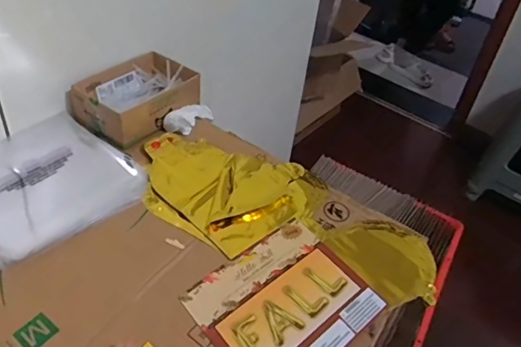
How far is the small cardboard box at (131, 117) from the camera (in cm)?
76.7
